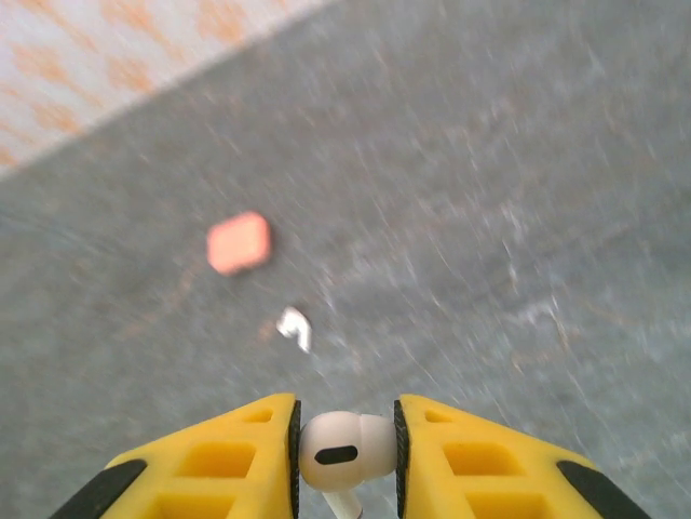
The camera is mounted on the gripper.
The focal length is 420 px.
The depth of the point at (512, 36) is 33.5 cm.
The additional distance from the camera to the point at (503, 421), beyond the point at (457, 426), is 17.8 cm.
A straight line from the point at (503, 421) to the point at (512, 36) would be 28.9 cm long.
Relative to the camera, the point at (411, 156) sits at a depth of 34.0 cm.
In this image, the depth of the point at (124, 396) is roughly 39.4 cm.
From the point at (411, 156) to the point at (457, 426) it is 29.0 cm.
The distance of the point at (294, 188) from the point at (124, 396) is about 25.2 cm.
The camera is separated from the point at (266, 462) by 6.3 cm.
